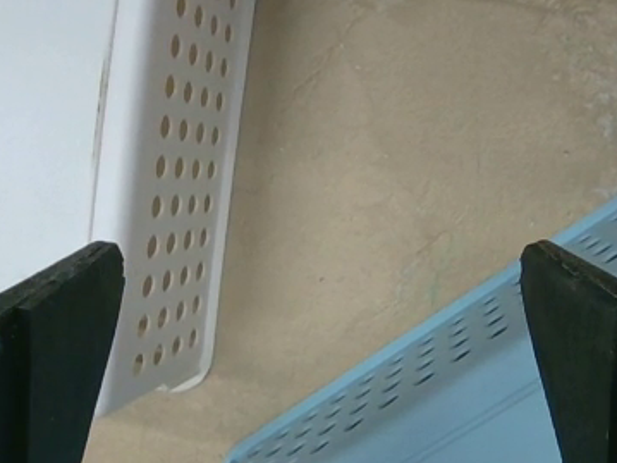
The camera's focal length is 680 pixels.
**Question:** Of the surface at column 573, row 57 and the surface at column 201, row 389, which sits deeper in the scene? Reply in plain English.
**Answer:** The surface at column 201, row 389 lies farther out.

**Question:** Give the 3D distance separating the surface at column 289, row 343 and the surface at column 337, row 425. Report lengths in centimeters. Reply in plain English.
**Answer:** Close to 6.3 centimetres.

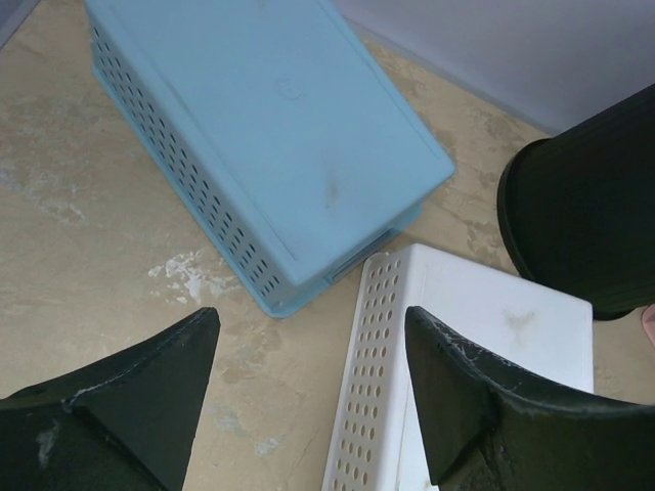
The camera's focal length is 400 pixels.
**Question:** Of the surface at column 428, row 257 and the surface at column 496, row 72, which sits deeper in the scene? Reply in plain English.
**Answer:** The surface at column 496, row 72 lies farther out.

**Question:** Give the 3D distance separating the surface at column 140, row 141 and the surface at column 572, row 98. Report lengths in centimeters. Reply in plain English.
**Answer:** Close to 51.7 centimetres.

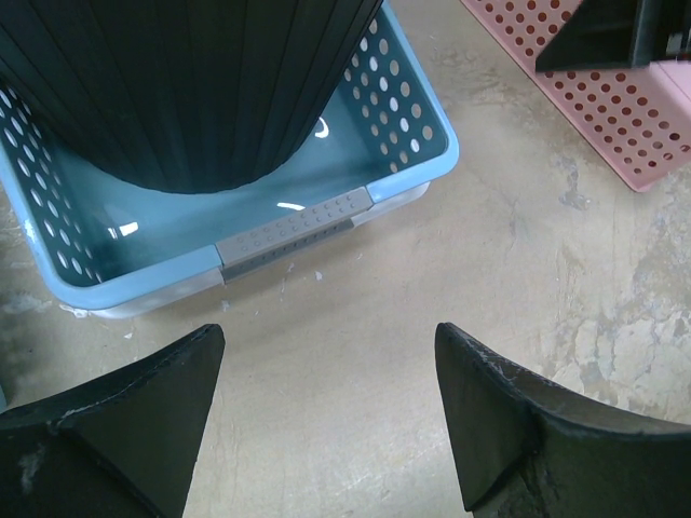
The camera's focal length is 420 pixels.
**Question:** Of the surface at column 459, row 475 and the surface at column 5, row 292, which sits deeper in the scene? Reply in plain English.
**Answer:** The surface at column 5, row 292 lies farther out.

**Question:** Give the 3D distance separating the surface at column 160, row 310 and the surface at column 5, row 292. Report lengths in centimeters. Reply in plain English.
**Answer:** Close to 9.0 centimetres.

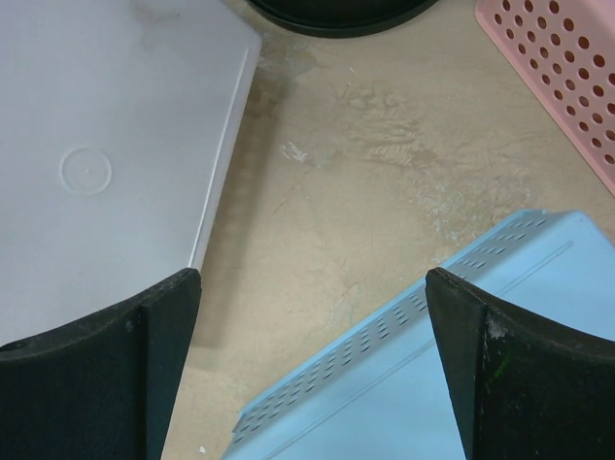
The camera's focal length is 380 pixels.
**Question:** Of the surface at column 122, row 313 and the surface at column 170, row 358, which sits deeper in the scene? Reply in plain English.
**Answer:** The surface at column 170, row 358 lies farther out.

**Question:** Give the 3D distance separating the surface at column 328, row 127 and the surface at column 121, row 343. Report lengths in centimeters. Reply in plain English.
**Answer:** Close to 26.1 centimetres.

